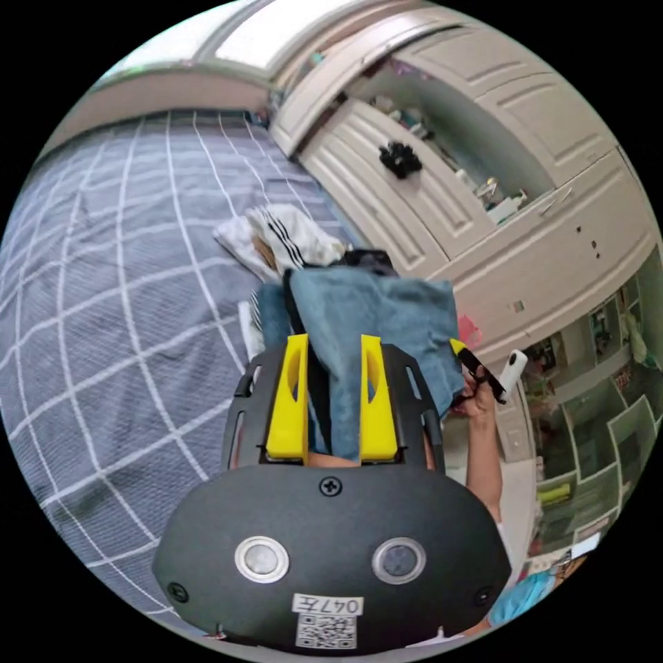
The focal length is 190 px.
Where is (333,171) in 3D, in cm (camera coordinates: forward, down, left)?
(69.5, -75.1, -0.1)

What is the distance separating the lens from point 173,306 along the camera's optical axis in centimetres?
30.3

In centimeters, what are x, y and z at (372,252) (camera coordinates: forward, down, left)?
(55.1, -25.7, -12.0)

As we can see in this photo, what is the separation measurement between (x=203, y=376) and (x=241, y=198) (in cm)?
56.2

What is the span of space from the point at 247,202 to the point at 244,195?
0.143ft

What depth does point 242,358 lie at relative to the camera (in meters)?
0.365

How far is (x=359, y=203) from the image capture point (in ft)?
2.349

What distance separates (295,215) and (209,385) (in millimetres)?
473

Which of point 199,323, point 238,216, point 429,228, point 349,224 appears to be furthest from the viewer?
point 349,224

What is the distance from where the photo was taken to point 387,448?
0.210 ft

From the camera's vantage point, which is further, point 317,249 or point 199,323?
point 317,249

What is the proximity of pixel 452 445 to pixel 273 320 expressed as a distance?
1.636 meters

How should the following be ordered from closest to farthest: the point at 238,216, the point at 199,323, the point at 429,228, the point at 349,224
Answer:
1. the point at 199,323
2. the point at 238,216
3. the point at 429,228
4. the point at 349,224

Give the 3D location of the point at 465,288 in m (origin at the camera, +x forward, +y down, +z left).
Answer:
(0.617, -0.183, -0.498)

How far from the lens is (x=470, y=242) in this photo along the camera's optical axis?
1.794 ft

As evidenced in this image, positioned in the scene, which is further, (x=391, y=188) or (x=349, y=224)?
(x=349, y=224)

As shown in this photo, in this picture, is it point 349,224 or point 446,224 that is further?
point 349,224

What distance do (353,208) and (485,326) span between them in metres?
0.737

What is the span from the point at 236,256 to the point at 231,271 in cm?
4.9

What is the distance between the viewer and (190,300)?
0.330m

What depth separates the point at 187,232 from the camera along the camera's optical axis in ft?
1.174

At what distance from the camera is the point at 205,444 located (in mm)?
263

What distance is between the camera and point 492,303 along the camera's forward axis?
57.5 cm
